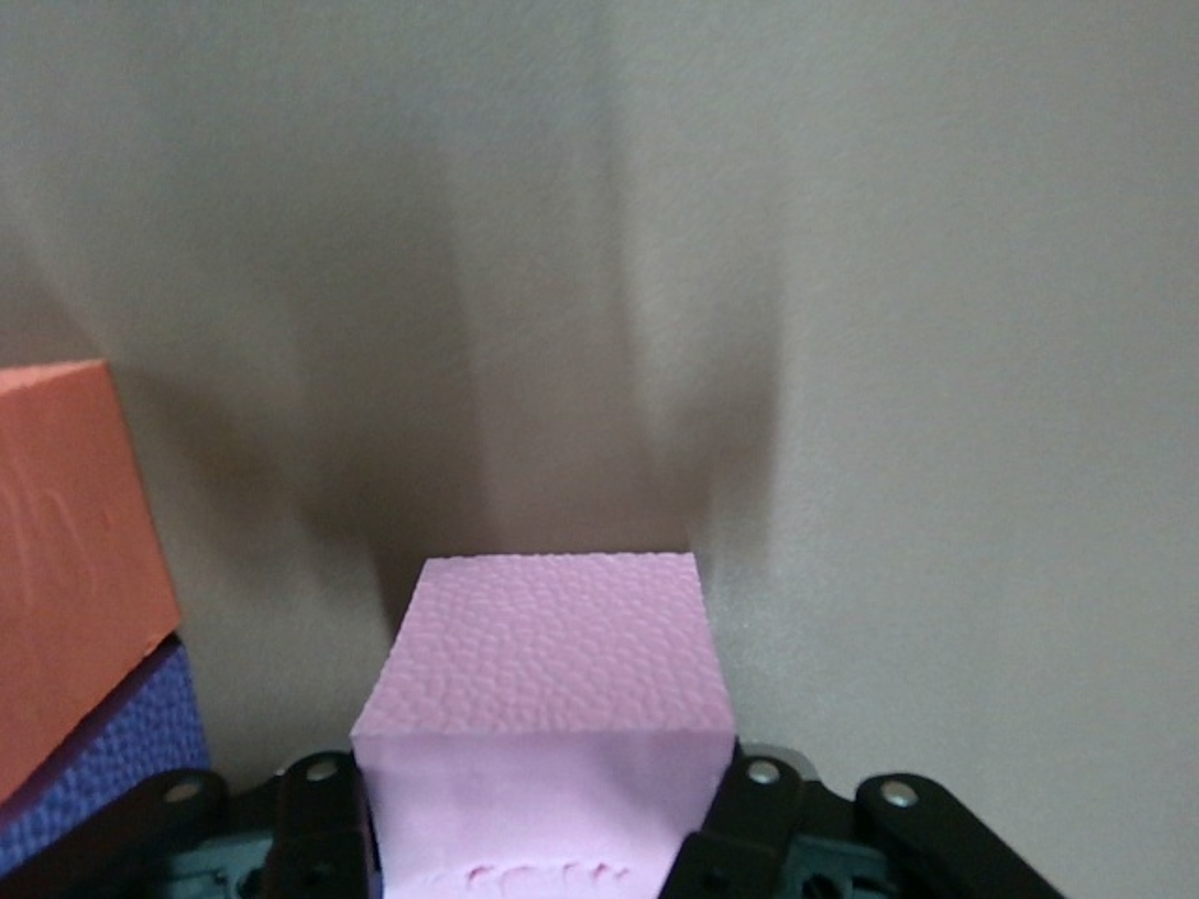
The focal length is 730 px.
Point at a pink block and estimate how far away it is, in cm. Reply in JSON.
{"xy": [544, 731], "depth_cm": 10.9}
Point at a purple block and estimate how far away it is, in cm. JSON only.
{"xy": [143, 731], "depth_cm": 15.3}
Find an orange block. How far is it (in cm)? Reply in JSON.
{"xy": [88, 607], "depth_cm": 13.9}
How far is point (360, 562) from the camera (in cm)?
16.4
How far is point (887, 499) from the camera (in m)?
0.163
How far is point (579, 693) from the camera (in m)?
0.117
